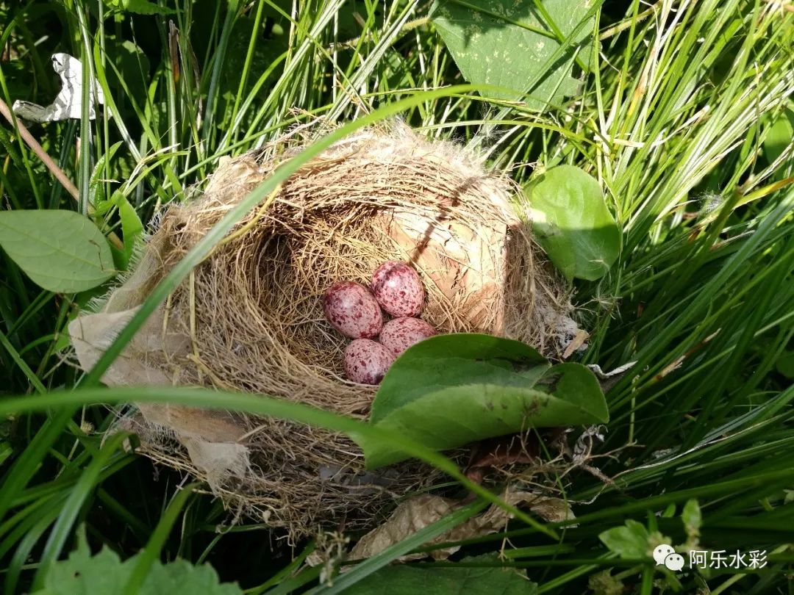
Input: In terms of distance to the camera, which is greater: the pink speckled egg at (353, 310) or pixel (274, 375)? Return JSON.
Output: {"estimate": "pink speckled egg at (353, 310)"}
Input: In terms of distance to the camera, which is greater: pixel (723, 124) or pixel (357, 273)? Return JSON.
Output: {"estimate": "pixel (357, 273)"}
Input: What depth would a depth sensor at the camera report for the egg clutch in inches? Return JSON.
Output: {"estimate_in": 13.6}
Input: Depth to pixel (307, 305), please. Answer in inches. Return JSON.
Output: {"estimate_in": 14.0}
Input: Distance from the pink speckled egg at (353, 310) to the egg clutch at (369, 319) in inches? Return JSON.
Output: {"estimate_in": 0.3}
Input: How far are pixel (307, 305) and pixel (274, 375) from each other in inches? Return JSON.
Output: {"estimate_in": 2.4}
